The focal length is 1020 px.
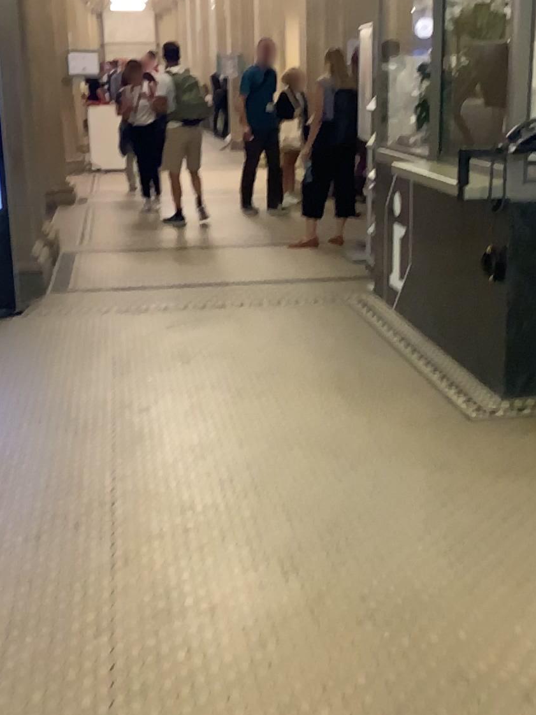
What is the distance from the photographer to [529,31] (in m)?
4.32

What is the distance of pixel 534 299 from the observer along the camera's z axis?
460cm

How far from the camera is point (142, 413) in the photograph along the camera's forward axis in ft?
14.7

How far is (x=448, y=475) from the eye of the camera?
378 centimetres

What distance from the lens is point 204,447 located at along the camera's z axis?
4.09m

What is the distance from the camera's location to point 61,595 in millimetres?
2978

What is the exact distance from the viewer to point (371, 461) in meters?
3.92

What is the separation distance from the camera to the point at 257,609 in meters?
2.87

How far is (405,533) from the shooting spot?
3.32 m
